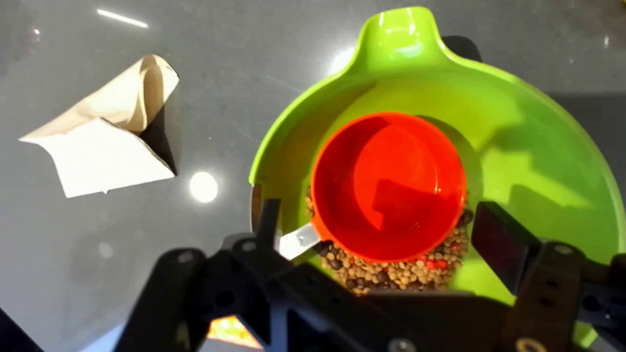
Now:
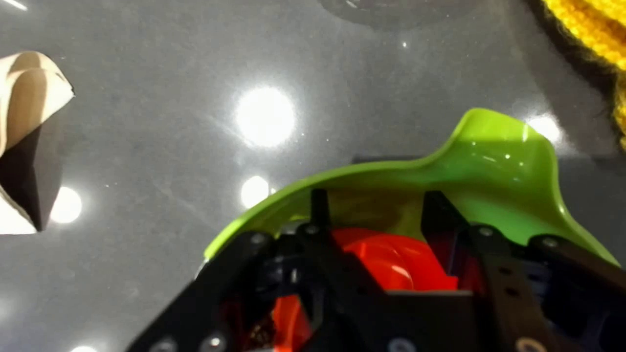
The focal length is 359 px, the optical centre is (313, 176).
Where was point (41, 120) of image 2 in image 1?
[163, 101]
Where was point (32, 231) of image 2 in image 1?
[172, 176]
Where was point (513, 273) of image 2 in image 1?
on the gripper
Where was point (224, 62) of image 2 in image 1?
[269, 31]
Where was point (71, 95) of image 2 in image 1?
[178, 79]
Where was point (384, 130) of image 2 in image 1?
hidden
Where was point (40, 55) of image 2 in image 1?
[155, 56]
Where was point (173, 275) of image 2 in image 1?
hidden
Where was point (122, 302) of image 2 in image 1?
[233, 217]
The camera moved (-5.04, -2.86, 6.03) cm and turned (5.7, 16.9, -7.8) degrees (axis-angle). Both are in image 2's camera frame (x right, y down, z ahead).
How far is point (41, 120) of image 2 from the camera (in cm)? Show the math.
In image 1: (163, 101)
Lens distortion: small
With the camera's turn undone = (163, 101) rotated by (-5.7, -16.9, 7.8) degrees = (34, 96)
Disparity in y = 96 - 120 = -24 px
Pixels from centre = 96 - 176 = -80 px
Depth = (focal length * move down - pixels from centre * move ahead) / disparity = (359 * (-2.86) - (-80) * 6.03) / (-24) = (-1026.74 - (-482.4)) / (-24) = -544.34 / (-24) = 22.7 cm
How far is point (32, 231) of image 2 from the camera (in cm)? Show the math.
In image 1: (172, 176)
Lens distortion: small
With the camera's turn undone = (172, 176) rotated by (-5.7, -16.9, 7.8) degrees = (28, 184)
Disparity in y = 184 - 231 = -47 px
Pixels from centre = 184 - 176 = 8 px
Depth = (focal length * move down - pixels from centre * move ahead) / disparity = (359 * (-2.86) - 8 * 6.03) / (-47) = (-1026.74 - 48.24) / (-47) = -1074.98 / (-47) = 22.9 cm
